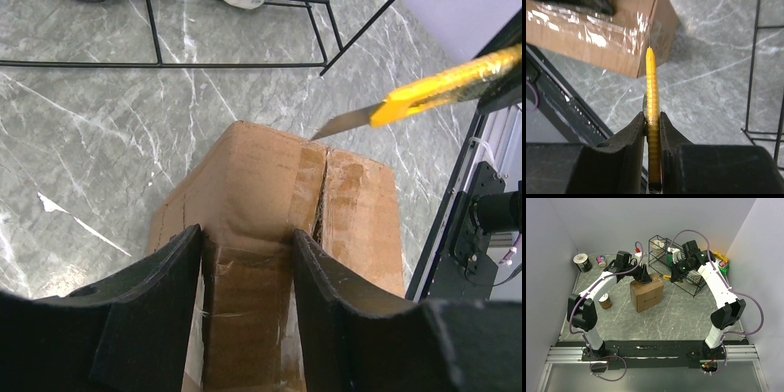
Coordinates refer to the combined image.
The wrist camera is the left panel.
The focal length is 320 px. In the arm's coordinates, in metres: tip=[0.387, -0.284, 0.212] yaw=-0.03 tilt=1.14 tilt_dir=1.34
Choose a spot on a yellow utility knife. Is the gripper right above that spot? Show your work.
Yellow utility knife: at (445, 88)
Going straight down, the gripper lands at: (247, 235)
Gap right in the image: about 0.077 m
Gap up in the image: about 0.067 m
Image right, in the arm's axes = (cos(yaw), sin(yaw)) = (cos(-0.03), sin(-0.03)) = (1.000, -0.030)
Image up, in the arm's axes = (-sin(yaw), cos(yaw)) = (0.030, 1.000)
Move = gap right * image right + gap up * image up = 0.077 * (1.000, -0.030) + 0.067 * (0.030, 1.000) = (0.079, 0.065) m
New position = tip + move = (0.387, -0.284) + (0.079, 0.065) = (0.466, -0.219) m
Length of the move = sqrt(0.079^2 + 0.065^2) = 0.102 m
Lined up (within 0.02 m)? 0.102 >= 0.02, so no
